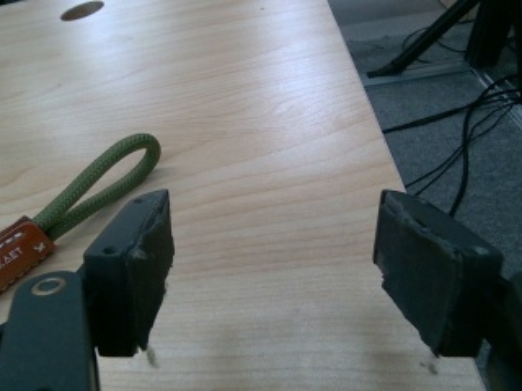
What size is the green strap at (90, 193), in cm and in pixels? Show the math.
Actual size ≈ 6.4 cm
Opposite edges: (44, 231), (156, 139)
Size in the image = sqrt((156 - 44)^2 + (231 - 139)^2) = 145 px
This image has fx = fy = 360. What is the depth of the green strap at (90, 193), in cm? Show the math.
Depth = focal length * actual size / size in the image = 360 * 6.4 / 145 = 15.9 cm
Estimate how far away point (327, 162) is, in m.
0.168
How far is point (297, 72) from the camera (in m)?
0.225
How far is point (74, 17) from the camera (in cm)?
38.4
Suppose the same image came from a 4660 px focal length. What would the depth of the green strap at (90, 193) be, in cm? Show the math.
Depth = focal length * actual size / size in the image = 4660 * 6.4 / 145 = 205.7 cm
